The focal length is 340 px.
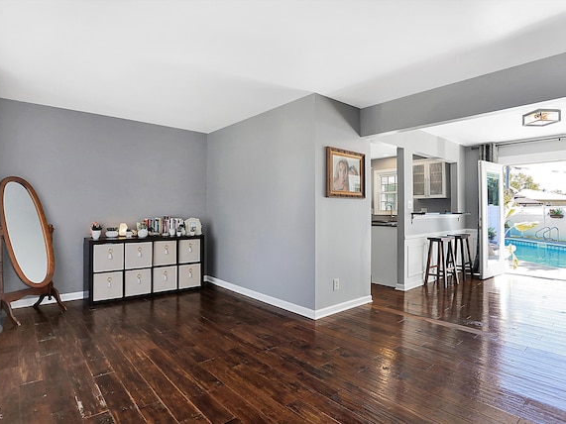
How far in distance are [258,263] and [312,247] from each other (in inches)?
43.1

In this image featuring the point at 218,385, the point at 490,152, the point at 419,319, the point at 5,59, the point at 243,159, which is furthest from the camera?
the point at 490,152

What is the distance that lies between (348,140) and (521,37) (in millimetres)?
1986

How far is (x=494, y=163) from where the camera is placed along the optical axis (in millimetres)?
6175

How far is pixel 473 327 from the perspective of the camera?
3485mm

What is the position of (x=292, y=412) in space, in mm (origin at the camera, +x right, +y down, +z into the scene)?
(59, 1189, 1996)

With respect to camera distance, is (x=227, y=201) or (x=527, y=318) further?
(x=227, y=201)

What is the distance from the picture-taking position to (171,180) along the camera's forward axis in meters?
5.43

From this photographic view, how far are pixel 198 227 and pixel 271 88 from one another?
265cm

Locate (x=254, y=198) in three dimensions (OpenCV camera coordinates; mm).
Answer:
(-400, -187, 4714)

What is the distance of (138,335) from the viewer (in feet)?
10.8

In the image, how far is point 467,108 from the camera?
332cm

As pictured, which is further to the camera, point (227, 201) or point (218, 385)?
point (227, 201)

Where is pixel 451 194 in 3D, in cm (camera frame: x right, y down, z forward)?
(337, -35, 668)

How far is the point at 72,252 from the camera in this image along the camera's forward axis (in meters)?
4.56

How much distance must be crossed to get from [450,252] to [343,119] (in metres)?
3.13

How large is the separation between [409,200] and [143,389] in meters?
4.50

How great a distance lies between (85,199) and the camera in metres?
4.66

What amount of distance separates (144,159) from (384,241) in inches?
156

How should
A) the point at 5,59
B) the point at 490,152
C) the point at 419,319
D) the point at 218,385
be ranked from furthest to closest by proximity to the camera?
the point at 490,152 > the point at 419,319 > the point at 5,59 > the point at 218,385

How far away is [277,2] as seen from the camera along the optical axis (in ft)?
7.06

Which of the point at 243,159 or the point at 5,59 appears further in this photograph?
the point at 243,159

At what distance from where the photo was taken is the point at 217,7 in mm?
2212
